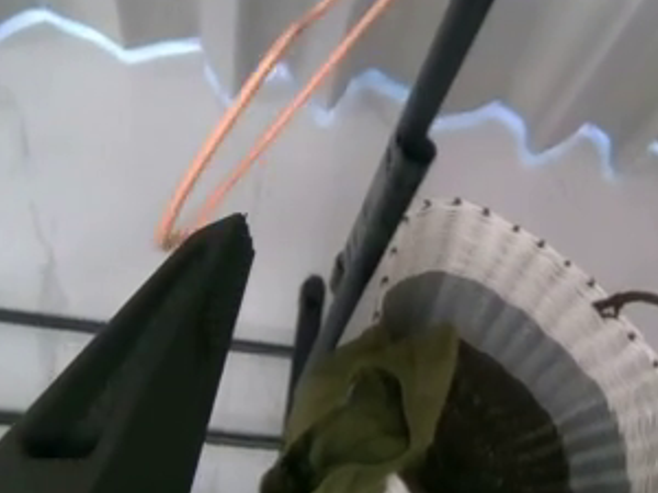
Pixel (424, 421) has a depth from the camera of 610 mm.
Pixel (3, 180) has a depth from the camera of 1207 mm.
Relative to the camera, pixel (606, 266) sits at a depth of 1329 mm.
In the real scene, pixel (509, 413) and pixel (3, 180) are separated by 860 mm, point to point.
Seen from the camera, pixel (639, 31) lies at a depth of 1077 mm.
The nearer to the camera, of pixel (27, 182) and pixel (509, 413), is pixel (509, 413).
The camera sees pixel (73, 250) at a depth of 1182 mm.
